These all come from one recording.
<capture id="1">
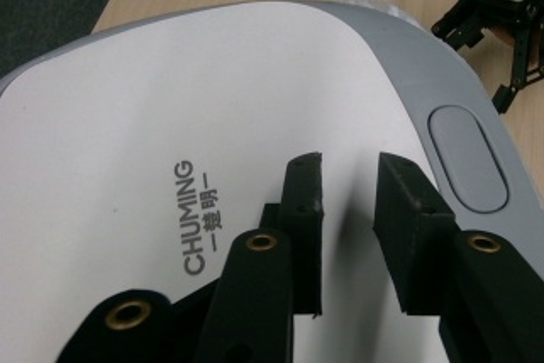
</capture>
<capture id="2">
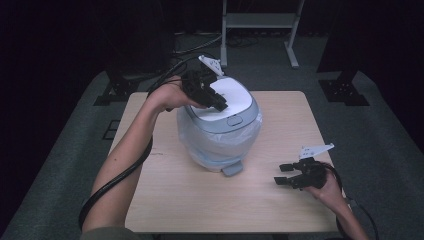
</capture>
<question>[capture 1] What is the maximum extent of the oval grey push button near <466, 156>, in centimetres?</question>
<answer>4.1</answer>
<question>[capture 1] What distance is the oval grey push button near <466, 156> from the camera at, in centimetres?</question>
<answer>12.9</answer>
